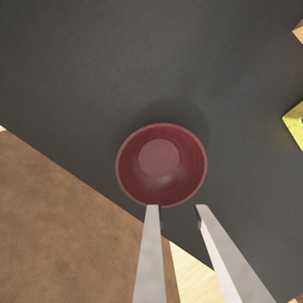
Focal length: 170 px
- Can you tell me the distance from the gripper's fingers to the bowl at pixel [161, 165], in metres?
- Around 0.095 m.
